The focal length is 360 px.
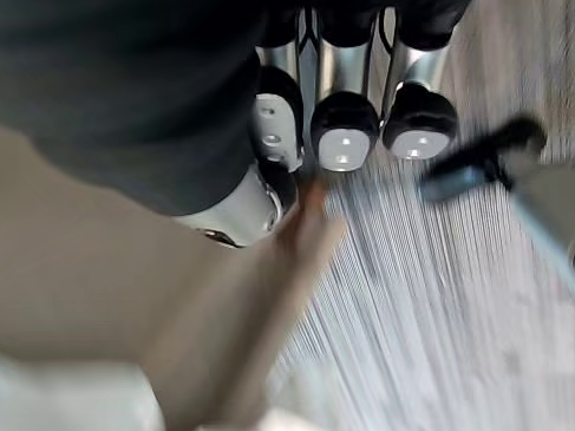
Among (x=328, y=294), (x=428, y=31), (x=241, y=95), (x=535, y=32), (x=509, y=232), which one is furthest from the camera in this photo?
(x=328, y=294)

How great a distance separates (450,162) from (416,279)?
10.77 inches

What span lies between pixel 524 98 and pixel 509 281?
371 mm

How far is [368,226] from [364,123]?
619 millimetres

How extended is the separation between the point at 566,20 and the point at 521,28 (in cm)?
5.7

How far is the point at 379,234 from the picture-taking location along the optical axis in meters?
0.73

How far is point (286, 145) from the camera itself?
4.88 inches

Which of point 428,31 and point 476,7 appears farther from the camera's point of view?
point 476,7

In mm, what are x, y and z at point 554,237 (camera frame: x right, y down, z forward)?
(232, 20, 295)

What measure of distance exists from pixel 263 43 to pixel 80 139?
62 mm

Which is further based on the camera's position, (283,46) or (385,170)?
(385,170)

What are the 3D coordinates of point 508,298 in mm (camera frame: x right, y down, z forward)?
(463, 174, 722)

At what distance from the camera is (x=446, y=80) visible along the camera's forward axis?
0.54 m

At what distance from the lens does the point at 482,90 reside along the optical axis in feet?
1.74

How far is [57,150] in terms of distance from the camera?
7.3 cm

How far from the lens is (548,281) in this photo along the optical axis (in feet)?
2.24

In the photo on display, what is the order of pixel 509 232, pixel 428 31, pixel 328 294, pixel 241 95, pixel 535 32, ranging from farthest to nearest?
1. pixel 328 294
2. pixel 509 232
3. pixel 535 32
4. pixel 428 31
5. pixel 241 95

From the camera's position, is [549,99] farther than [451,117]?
Yes

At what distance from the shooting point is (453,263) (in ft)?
2.31

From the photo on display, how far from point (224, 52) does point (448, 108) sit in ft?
0.26

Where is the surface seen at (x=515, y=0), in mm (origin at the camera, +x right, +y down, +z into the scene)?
(318, -300, 468)

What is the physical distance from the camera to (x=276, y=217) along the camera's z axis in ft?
0.45

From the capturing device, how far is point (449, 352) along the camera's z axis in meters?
0.84
